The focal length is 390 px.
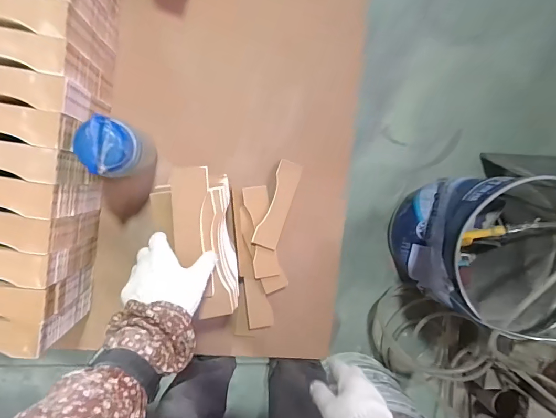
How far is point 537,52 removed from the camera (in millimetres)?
1004

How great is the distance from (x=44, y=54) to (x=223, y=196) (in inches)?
12.58

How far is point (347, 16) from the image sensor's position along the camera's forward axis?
76.7 centimetres

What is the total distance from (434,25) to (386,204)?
46.8cm

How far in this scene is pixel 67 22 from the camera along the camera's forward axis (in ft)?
1.816

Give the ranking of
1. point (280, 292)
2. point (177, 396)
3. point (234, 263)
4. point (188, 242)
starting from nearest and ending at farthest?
point (188, 242), point (177, 396), point (234, 263), point (280, 292)

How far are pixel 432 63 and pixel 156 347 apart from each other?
956mm

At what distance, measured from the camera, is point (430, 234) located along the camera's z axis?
916mm

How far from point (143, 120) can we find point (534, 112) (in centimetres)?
97.2

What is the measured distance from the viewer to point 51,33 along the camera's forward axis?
545 mm

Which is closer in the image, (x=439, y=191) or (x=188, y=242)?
(x=188, y=242)

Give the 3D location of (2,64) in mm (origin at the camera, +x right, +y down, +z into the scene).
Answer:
(-386, -203, 546)

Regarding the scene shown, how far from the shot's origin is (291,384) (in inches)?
32.65

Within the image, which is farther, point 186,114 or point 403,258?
point 403,258

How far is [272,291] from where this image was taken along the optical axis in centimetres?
82.3

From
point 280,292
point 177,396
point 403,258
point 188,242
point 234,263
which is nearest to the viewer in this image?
point 188,242

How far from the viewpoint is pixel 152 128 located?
796mm

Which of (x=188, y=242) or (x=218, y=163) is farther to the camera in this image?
(x=218, y=163)

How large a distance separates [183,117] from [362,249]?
55.5 cm

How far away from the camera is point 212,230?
1.929ft

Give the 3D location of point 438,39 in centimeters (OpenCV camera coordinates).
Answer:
(41.0, -43.3, 99.7)

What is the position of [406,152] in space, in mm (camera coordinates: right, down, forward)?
(342, -151, 1033)

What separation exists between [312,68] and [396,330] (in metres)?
0.681
